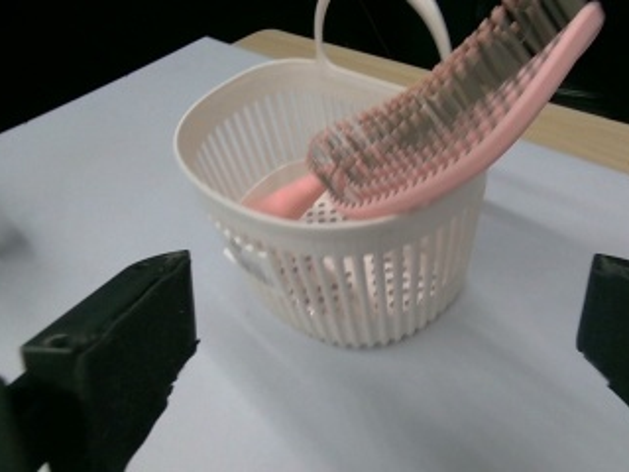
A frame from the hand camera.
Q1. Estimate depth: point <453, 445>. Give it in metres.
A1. Around 0.188 metres.

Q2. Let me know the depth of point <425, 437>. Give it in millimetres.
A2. Maybe 193 millimetres.

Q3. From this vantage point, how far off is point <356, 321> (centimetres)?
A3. I'd estimate 20.8 centimetres.

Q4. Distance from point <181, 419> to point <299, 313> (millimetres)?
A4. 81 millimetres

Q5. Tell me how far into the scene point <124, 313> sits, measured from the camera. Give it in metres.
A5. It's roughly 0.067 metres from the lens.

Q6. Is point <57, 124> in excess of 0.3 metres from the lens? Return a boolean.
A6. true

